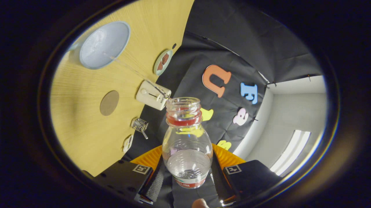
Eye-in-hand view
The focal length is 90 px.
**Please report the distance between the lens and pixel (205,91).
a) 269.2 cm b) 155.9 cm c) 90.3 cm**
c) 90.3 cm

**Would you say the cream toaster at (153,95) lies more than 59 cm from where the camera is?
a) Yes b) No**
b) No

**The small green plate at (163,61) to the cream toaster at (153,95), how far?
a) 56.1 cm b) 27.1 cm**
b) 27.1 cm

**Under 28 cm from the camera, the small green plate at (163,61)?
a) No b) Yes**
a) No

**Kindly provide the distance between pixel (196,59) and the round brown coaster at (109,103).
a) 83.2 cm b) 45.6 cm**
a) 83.2 cm

